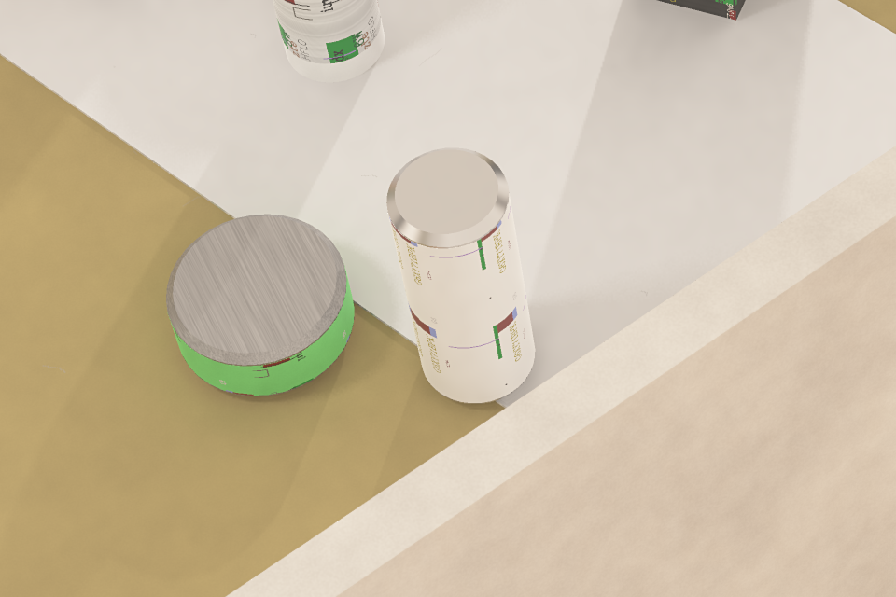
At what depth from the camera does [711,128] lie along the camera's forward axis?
1501 mm

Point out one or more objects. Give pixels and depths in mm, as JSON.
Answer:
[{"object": "can", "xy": [260, 305], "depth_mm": 1429}]

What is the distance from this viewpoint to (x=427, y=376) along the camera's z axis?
1.429 metres

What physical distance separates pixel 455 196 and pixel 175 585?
0.733 ft

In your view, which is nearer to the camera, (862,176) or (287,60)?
(862,176)

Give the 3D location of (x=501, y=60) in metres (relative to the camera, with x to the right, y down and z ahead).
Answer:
(0.027, -0.119, 1.539)

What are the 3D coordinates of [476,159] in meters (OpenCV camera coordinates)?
(0.012, -0.060, 1.338)

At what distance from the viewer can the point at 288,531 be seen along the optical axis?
1402mm

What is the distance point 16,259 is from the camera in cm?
150.6

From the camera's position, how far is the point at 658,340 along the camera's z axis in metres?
0.911

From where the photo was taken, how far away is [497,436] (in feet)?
2.949

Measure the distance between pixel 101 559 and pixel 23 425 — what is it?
0.085 meters

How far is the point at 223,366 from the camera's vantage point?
142.1cm

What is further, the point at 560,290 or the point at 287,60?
the point at 287,60

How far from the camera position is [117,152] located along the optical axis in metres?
1.536

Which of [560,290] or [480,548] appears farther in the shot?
[560,290]

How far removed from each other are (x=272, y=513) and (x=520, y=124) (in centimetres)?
24.1

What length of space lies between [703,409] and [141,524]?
1.739 ft
